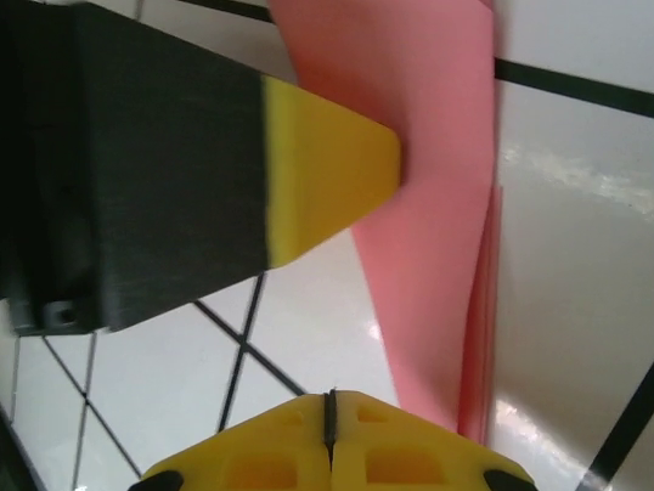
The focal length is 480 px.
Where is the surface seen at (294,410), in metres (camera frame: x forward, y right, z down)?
(0.081, -0.005, 0.028)

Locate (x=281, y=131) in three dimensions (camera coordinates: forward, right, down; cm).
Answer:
(8.6, -0.8, -2.0)

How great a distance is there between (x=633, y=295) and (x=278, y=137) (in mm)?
70

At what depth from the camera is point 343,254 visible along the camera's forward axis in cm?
13.0

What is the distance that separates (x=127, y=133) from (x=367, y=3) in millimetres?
69

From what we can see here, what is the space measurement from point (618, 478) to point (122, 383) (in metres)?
0.200

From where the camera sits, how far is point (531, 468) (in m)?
0.102

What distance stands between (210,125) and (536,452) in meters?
0.093

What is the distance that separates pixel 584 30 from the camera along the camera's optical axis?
0.089 metres

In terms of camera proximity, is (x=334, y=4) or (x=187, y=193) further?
(x=334, y=4)

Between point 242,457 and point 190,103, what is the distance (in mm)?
58

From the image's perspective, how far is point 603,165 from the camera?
0.291 feet

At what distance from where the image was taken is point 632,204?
0.086m

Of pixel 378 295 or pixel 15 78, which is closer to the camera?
pixel 15 78

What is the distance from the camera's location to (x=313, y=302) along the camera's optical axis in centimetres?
13.9

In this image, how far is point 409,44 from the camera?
0.363 feet

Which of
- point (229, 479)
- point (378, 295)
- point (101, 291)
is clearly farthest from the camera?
point (378, 295)

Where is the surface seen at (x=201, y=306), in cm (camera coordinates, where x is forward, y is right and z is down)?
(17.5, -4.6, 2.2)

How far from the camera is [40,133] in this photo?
85 millimetres

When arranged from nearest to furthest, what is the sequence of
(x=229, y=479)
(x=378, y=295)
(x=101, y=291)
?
1. (x=229, y=479)
2. (x=101, y=291)
3. (x=378, y=295)

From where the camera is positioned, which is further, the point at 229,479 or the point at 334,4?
the point at 334,4

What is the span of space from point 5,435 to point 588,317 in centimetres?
39.8

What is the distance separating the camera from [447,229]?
109 millimetres
